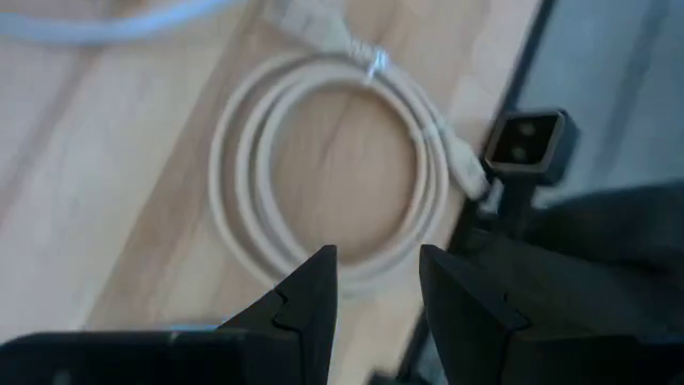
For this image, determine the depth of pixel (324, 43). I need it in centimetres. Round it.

From the viewpoint of this photo, pixel (324, 43) is 17 cm away.

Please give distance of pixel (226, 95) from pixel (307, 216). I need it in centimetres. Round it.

Pixel (226, 95) and pixel (307, 216) are 7 cm apart.

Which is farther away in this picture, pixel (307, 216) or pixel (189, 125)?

Depth comparison of pixel (307, 216) and pixel (189, 125): the farther is pixel (307, 216).

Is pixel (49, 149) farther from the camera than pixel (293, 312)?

Yes

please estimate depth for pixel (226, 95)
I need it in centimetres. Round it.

The distance from the camera to pixel (226, 95) is 17 cm.

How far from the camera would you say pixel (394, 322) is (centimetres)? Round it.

The image puts pixel (394, 322) at a depth of 23 cm.

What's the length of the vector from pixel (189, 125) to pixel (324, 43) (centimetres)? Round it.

The Euclidean distance from pixel (189, 125) to pixel (324, 43) measures 8 cm.

